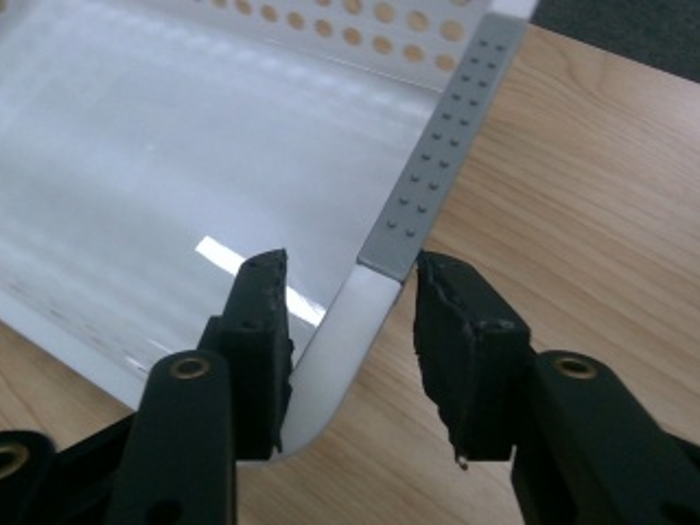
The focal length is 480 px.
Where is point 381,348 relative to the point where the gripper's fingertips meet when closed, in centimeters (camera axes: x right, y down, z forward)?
(1.1, 2.4, 5.5)

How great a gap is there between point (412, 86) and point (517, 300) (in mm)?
102

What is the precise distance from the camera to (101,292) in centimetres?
18.0

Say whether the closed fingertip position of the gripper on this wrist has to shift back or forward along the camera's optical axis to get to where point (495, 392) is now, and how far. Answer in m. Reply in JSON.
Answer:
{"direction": "back", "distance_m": 0.039}

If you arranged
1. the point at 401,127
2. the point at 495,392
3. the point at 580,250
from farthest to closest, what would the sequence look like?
the point at 401,127 > the point at 580,250 > the point at 495,392

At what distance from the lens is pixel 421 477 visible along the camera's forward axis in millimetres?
151

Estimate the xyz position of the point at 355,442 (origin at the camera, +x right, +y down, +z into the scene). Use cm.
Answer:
(0.2, 5.9, 15.6)

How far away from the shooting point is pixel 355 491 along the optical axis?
0.494ft

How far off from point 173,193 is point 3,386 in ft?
0.322

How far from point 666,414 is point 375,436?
0.091 meters

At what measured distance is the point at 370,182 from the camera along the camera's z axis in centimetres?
19.1

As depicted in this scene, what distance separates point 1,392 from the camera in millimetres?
168

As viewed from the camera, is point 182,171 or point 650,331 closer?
point 650,331

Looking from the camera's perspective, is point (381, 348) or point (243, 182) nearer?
point (381, 348)

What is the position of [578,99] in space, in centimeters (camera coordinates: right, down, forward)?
(9.5, -6.8, 20.6)

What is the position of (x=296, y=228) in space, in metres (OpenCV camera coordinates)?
(-0.021, -0.013, 0.185)

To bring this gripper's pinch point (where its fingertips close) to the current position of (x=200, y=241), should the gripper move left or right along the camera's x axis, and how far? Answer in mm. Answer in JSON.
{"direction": "left", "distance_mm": 60}

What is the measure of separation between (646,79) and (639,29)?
1.089m

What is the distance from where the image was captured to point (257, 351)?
0.230 feet

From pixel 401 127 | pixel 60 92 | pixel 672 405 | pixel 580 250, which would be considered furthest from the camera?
pixel 60 92

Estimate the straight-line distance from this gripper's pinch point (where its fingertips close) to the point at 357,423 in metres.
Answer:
0.066

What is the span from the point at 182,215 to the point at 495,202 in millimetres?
124

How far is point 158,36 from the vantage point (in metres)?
0.232

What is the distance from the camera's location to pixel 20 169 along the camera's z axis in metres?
0.204

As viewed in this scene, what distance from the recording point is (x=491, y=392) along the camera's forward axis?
0.074 m

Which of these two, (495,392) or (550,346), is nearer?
(495,392)

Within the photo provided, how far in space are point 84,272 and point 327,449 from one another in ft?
0.387
